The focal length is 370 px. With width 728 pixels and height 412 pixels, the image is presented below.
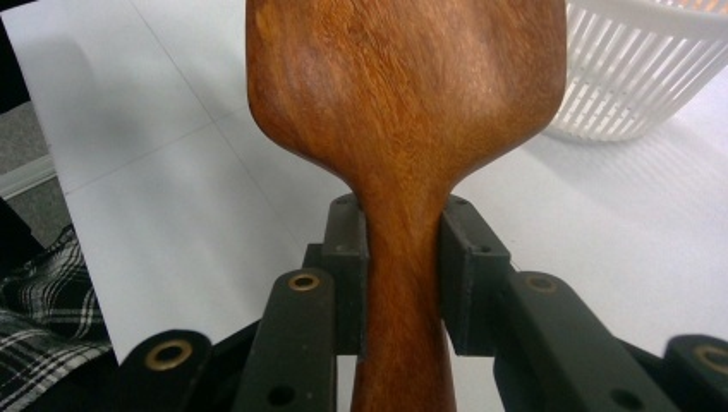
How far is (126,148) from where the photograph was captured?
0.863 feet

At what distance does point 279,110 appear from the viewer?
8.3cm

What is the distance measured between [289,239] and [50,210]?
1.223m

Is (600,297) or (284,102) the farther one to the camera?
(600,297)

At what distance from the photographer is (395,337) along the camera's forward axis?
0.083 meters

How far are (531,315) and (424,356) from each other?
0.030 metres

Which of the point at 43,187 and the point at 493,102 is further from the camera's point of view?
the point at 43,187

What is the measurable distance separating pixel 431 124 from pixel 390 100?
0.034ft

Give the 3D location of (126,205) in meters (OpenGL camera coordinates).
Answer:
(-0.152, 0.001, -0.239)

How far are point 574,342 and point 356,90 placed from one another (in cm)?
6.2

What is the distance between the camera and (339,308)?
0.248 feet

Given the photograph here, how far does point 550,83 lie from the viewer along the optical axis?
88 millimetres

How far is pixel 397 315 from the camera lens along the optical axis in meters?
0.084

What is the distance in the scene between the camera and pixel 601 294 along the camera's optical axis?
0.653 ft

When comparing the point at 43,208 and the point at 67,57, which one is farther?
the point at 43,208

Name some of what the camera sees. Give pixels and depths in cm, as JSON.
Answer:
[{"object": "white slatted basket", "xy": [641, 78], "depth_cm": 20.2}, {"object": "brush", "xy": [404, 129], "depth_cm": 8.2}, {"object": "white table", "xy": [172, 172], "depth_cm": 25.2}]

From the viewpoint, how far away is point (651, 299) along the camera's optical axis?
19.7 cm

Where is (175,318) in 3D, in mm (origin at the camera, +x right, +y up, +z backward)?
(-101, -60, -200)
